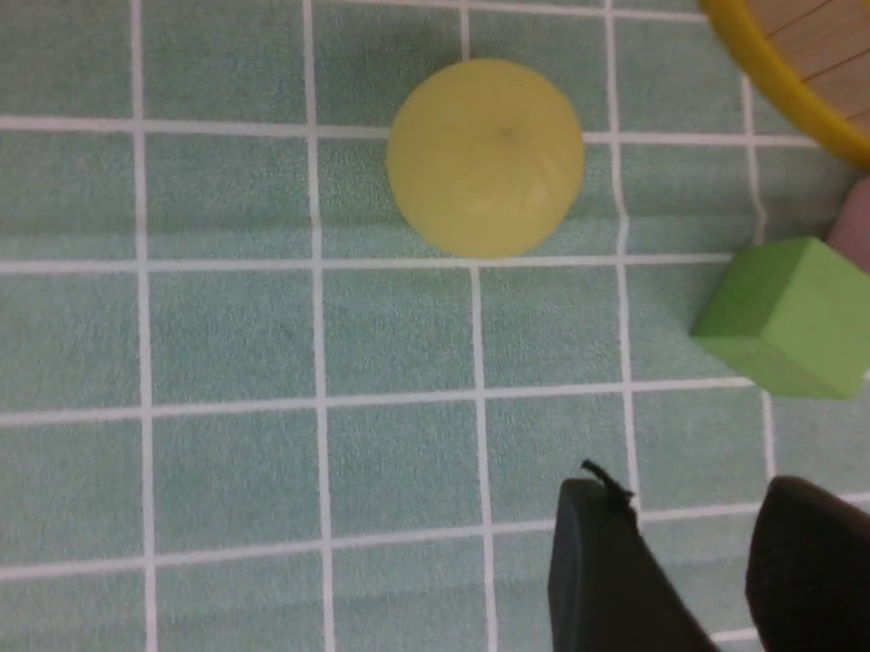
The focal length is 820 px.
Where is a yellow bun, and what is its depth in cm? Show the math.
Pixel: (484, 155)
Edge pixels: (484, 59), (484, 256)
Span in pixels = 256 - 59 = 197 px
Real span ~ 5.2 cm
Depth = focal length * real span / span in pixels = 820 * 5.2 / 197 = 21.6 cm
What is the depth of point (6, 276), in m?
0.217
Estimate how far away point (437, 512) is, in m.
0.239
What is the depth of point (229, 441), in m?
0.227
